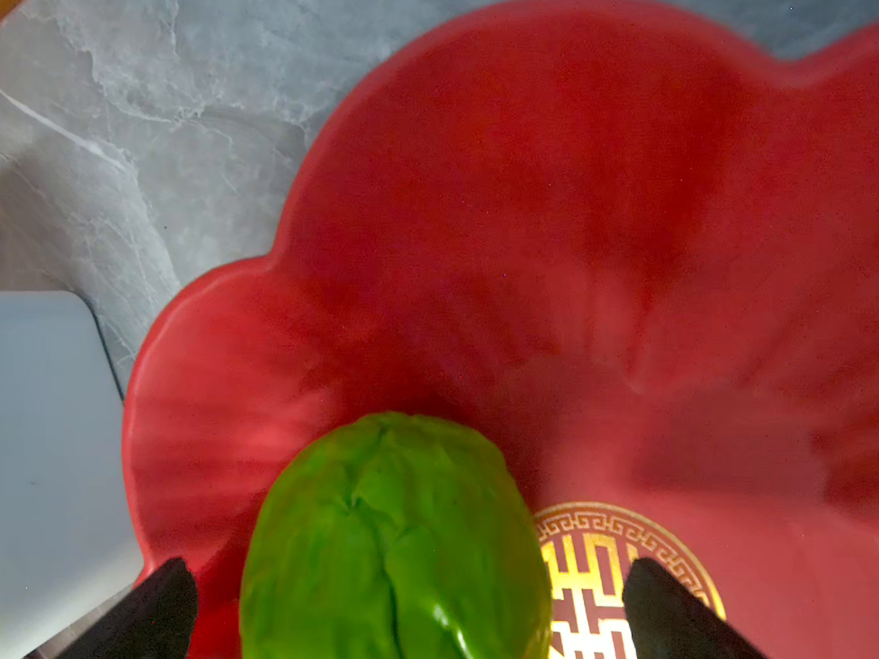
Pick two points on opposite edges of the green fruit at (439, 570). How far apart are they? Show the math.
Actual span ≈ 6.4 cm
Endpoints: (244, 570), (547, 570)
Span in pixels = 547 - 244 = 303 px
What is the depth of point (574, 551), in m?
0.120
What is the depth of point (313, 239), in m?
0.089
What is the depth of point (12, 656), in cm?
13.5
